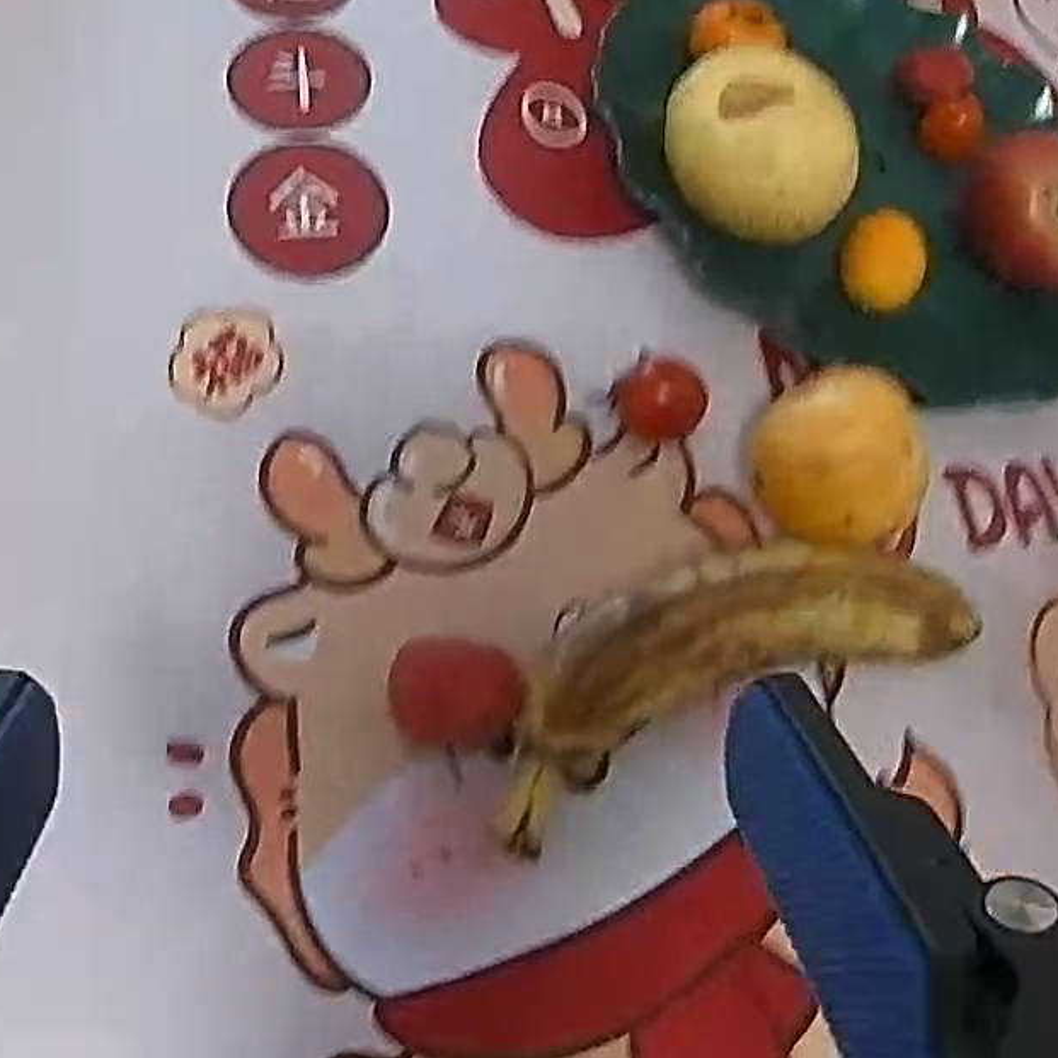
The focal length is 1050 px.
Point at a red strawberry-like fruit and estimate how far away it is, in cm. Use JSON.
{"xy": [450, 689], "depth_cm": 24.5}
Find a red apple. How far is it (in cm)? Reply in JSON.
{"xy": [1046, 212], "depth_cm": 32.4}
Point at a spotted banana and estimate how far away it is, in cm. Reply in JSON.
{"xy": [745, 626], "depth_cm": 25.7}
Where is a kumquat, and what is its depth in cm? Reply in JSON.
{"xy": [885, 254], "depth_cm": 33.0}
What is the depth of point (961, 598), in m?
0.272
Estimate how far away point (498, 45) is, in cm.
41.3
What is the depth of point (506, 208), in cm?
36.6
